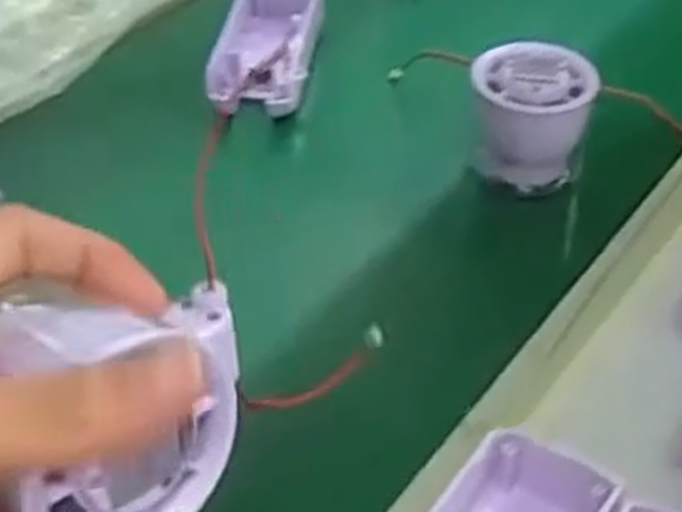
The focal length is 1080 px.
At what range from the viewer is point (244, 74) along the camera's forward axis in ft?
1.915

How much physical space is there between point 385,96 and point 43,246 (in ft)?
1.114

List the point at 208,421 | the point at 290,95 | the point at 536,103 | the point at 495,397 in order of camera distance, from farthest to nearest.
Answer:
1. the point at 290,95
2. the point at 536,103
3. the point at 495,397
4. the point at 208,421

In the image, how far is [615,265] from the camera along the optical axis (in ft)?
1.519

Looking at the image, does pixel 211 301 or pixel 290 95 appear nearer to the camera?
pixel 211 301

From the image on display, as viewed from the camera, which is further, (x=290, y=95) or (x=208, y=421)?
(x=290, y=95)

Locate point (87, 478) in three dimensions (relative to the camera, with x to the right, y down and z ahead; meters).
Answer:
(-0.057, 0.051, 0.251)

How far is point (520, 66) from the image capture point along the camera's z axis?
51.0cm

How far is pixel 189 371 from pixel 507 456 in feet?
0.474

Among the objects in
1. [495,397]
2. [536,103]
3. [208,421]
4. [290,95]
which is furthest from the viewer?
[290,95]

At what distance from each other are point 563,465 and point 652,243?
166mm

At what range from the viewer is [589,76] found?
1.666ft

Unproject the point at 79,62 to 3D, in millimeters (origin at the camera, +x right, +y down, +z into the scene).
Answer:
(-135, -101, 577)

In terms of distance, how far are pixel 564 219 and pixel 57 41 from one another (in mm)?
284

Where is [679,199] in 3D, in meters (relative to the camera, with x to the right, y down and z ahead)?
(0.157, -0.026, 0.491)

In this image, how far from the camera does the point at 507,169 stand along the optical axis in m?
0.534

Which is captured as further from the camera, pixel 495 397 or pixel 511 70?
pixel 511 70

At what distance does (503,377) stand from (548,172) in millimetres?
139

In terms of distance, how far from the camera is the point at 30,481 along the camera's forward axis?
24.4 cm

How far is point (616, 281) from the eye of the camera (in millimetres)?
453

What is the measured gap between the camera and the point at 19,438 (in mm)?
213

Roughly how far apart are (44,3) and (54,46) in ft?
0.087

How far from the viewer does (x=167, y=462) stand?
26.7 centimetres
